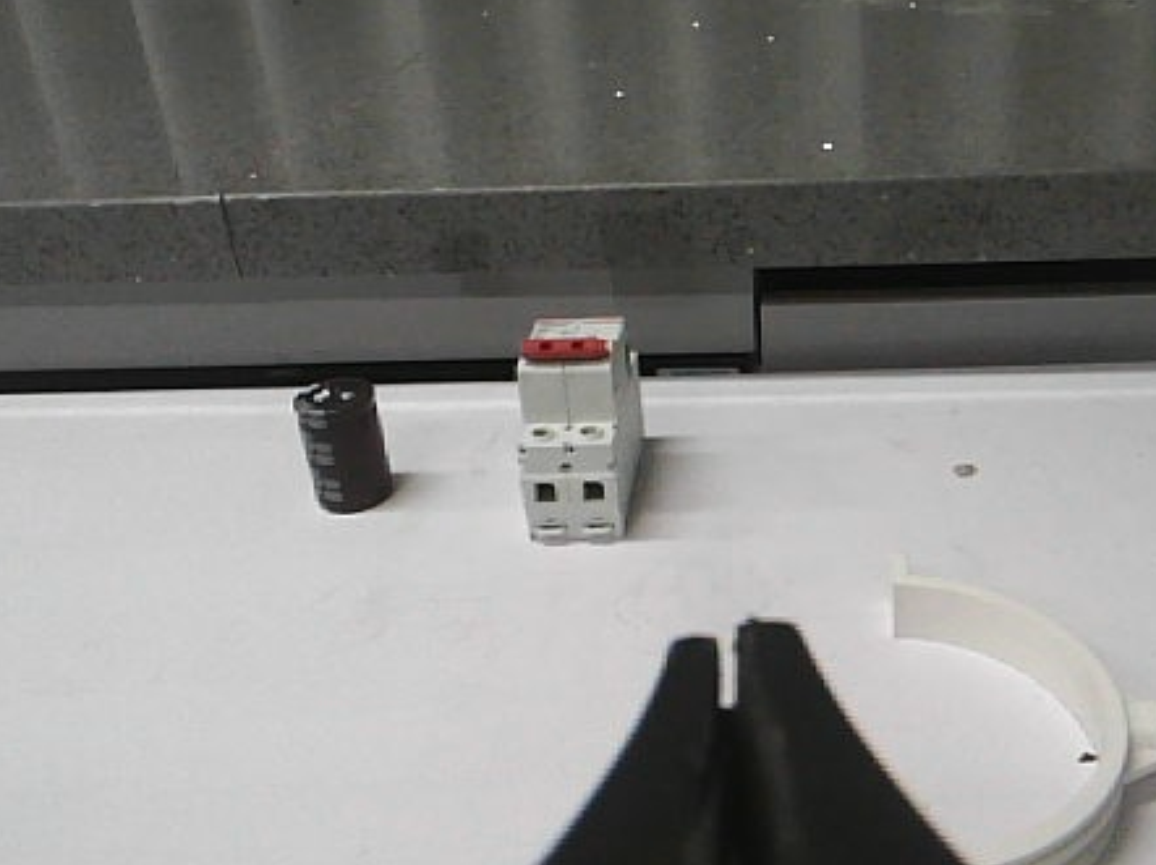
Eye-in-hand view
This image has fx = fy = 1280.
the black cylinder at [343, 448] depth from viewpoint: 19.4 inches
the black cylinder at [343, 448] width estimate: 1.1 inches
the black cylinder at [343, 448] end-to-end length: 2.1 inches
